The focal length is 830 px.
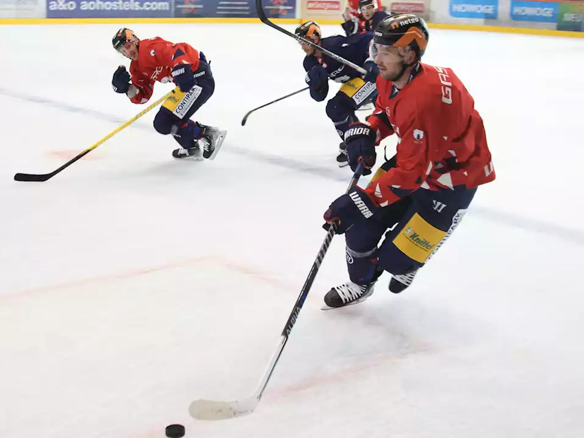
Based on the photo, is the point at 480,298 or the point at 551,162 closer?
the point at 480,298

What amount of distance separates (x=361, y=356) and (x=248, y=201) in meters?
1.87

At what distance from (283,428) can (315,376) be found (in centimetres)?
32

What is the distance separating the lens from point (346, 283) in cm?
279

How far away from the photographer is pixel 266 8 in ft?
57.2

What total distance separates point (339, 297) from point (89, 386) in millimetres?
928

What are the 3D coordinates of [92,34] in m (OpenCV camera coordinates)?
(-3.16, -2.92, 13.22)

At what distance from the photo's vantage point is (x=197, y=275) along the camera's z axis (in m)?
3.07

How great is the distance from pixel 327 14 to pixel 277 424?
16.8 metres

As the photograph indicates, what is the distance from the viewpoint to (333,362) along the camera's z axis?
7.78 feet

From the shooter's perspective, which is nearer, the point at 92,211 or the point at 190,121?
the point at 92,211

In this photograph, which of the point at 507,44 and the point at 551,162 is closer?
the point at 551,162

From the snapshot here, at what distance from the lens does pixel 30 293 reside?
2863 mm

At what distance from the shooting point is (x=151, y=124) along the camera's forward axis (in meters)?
6.17

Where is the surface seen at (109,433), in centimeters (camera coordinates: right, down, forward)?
(-42, 50, 194)

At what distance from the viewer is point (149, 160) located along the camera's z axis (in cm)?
507

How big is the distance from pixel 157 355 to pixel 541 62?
9822 mm

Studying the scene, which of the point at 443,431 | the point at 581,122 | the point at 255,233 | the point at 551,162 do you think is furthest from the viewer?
the point at 581,122

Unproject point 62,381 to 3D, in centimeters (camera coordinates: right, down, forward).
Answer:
(-60, 43, 219)

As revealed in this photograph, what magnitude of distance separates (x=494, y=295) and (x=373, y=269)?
1.64 feet

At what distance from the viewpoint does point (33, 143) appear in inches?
216

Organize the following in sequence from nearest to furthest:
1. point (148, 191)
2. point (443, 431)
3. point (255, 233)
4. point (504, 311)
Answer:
1. point (443, 431)
2. point (504, 311)
3. point (255, 233)
4. point (148, 191)

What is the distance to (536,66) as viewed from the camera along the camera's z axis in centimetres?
1067
